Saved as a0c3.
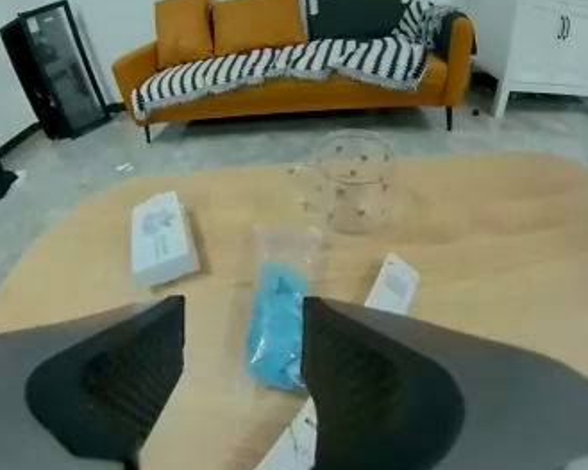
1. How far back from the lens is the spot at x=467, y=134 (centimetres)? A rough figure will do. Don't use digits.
One hundred twenty-two centimetres
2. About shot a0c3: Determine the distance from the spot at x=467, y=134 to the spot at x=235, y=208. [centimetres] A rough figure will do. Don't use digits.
One hundred thirty-five centimetres
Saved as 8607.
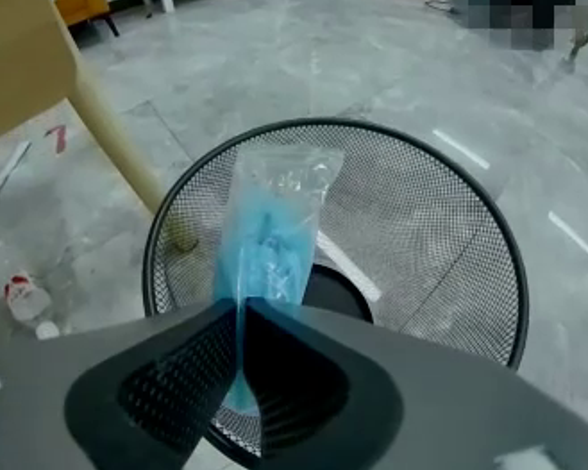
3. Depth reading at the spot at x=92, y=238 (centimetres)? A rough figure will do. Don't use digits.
Forty-three centimetres
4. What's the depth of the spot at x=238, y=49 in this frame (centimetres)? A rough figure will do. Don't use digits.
Eighty-two centimetres
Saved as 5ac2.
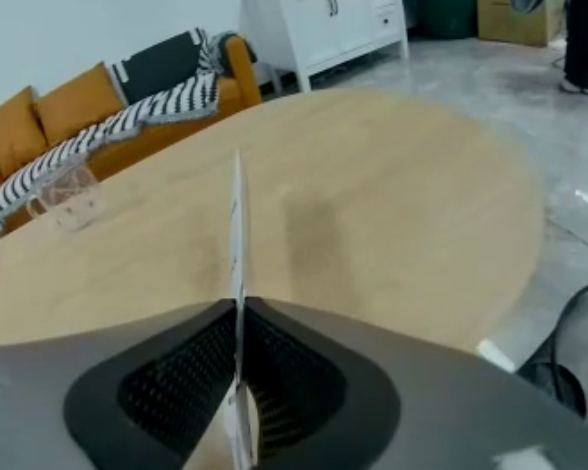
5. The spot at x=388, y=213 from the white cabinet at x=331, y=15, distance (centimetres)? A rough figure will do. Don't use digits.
One hundred seventy centimetres
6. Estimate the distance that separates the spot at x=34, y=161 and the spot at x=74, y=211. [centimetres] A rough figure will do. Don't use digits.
One hundred forty-one centimetres
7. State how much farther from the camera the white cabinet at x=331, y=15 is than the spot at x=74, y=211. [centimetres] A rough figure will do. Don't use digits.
One hundred one centimetres
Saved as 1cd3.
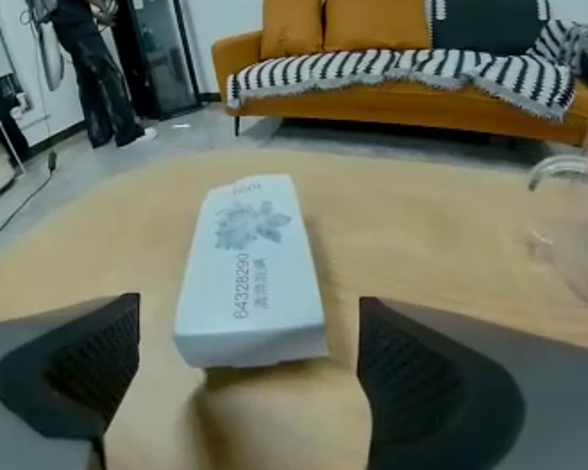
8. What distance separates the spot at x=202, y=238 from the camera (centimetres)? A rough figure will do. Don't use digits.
Twelve centimetres
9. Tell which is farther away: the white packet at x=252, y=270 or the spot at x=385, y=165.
The spot at x=385, y=165
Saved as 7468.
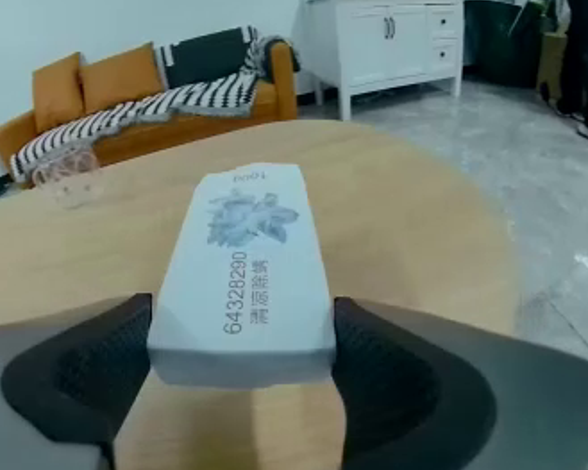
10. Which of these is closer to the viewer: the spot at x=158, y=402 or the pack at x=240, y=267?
The pack at x=240, y=267
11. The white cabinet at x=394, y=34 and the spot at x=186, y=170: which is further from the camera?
The white cabinet at x=394, y=34
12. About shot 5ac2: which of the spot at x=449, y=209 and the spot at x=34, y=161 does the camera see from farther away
The spot at x=34, y=161
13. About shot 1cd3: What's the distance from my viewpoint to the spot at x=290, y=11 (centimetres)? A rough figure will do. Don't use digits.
One hundred seventeen centimetres
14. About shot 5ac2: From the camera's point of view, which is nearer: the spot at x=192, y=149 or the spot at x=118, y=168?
The spot at x=192, y=149
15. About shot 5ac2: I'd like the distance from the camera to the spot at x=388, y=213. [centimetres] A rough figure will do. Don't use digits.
Twenty-three centimetres
